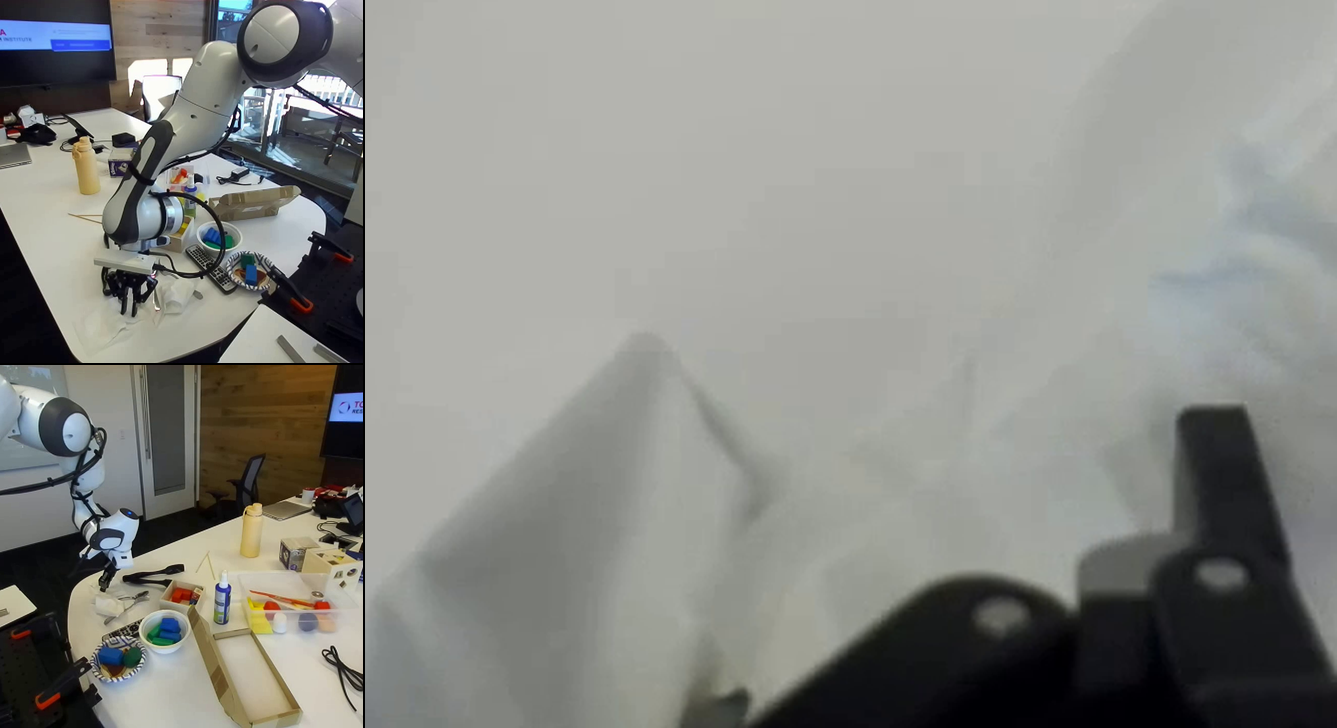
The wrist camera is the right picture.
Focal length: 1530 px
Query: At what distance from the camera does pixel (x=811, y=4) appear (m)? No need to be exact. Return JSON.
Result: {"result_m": 0.19}
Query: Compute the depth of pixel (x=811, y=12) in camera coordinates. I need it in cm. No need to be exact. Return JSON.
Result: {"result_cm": 19}
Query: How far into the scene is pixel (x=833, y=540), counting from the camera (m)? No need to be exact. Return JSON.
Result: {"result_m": 0.18}
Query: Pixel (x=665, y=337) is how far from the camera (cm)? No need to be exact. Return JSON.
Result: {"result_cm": 19}
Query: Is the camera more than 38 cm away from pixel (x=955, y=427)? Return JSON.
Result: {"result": false}
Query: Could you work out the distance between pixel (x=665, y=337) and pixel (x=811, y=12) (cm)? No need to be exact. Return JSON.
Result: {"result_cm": 4}
